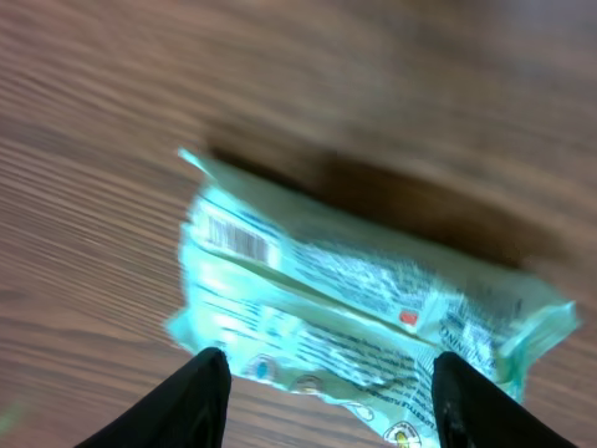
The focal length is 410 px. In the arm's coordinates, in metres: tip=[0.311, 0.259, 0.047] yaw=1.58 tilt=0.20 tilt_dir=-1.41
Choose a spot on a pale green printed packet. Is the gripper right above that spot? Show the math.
Pale green printed packet: at (332, 300)
Going straight down, the gripper lands at: (355, 290)
Offset right in the picture ≈ -0.007 m
Offset up in the picture ≈ -0.005 m
Picture right, in the arm's axes = (cos(yaw), sin(yaw)) = (cos(1.58), sin(1.58)) = (-0.009, 1.000)
Picture up, in the arm's axes = (-sin(yaw), cos(yaw)) = (-1.000, -0.009)
Move = offset right × picture right + offset up × picture up = -0.007 × (-0.009, 1.000) + (-0.005) × (-1.000, -0.009) = (0.005, -0.007) m
New position = tip + move = (0.311, 0.259) + (0.005, -0.007) = (0.316, 0.252) m
Length of the move = √(0.005² + (-0.007)²) = 0.009 m
Lined up (within 0.02 m)? 0.009 < 0.02, so yes
